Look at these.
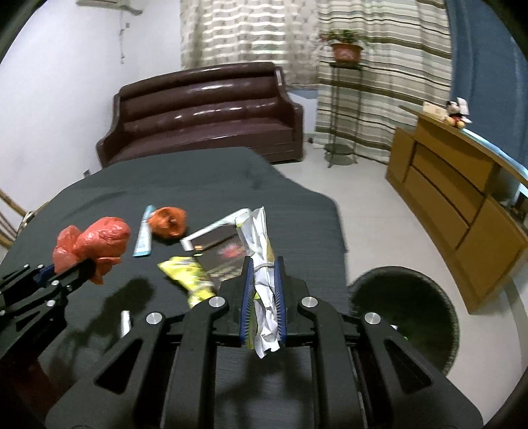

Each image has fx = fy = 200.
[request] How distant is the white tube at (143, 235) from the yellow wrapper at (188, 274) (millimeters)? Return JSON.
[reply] {"estimate_mm": 108}
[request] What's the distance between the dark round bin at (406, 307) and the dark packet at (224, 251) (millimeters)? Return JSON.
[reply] {"estimate_mm": 362}
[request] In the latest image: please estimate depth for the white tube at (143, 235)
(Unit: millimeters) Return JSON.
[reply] {"estimate_mm": 235}
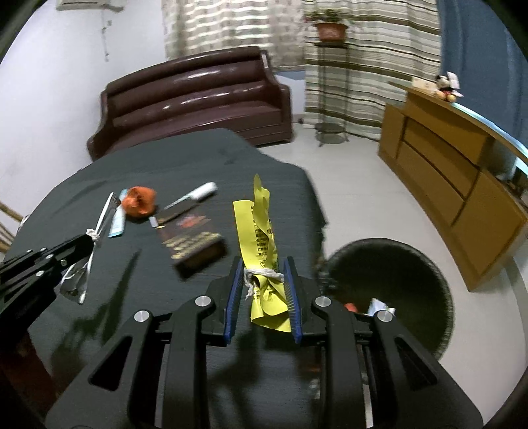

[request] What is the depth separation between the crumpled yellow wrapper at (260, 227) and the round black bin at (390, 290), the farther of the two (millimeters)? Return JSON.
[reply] {"estimate_mm": 200}
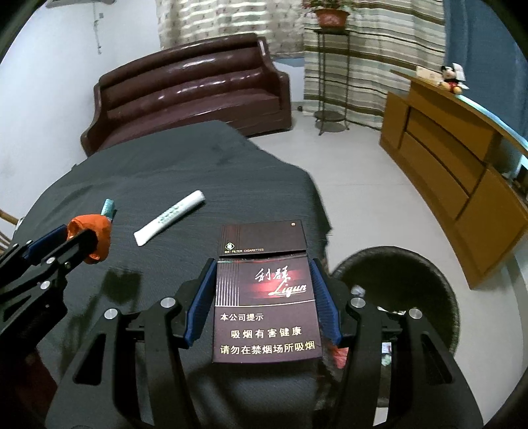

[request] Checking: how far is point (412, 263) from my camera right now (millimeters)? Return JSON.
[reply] {"estimate_mm": 254}
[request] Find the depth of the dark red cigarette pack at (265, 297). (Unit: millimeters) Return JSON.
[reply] {"estimate_mm": 97}
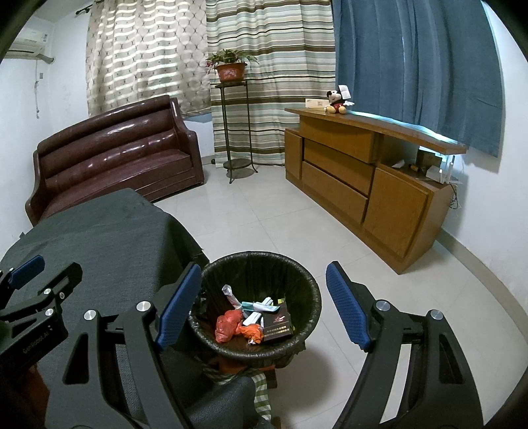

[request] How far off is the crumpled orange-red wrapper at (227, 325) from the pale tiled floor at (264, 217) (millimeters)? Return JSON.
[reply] {"estimate_mm": 1058}
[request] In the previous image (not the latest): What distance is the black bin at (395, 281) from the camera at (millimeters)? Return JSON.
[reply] {"estimate_mm": 279}
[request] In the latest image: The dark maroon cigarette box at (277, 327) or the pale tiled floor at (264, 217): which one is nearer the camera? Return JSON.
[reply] {"estimate": "dark maroon cigarette box"}
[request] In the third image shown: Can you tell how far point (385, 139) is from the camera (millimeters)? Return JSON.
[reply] {"estimate_mm": 1297}
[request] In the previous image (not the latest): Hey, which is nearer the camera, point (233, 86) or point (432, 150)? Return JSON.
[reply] {"estimate": "point (432, 150)"}
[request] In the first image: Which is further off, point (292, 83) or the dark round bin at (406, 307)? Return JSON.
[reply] {"estimate": "point (292, 83)"}
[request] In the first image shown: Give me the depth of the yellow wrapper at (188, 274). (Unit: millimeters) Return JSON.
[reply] {"estimate_mm": 180}
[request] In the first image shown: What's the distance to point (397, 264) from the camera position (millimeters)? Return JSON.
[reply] {"estimate_mm": 838}
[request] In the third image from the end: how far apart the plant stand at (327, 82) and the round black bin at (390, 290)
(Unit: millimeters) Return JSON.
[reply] {"estimate_mm": 1868}
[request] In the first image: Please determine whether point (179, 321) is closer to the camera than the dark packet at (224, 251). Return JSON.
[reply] {"estimate": true}
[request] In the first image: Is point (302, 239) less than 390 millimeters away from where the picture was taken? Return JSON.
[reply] {"estimate": true}
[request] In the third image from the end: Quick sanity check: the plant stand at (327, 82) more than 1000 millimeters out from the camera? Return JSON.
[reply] {"estimate": true}
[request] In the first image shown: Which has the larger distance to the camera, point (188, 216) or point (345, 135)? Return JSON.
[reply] {"estimate": "point (345, 135)"}
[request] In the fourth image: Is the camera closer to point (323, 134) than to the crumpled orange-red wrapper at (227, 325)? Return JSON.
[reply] {"estimate": false}
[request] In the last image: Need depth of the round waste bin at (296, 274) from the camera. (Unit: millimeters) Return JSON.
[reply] {"estimate_mm": 385}
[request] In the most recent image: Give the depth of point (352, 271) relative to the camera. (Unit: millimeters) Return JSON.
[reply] {"estimate_mm": 919}
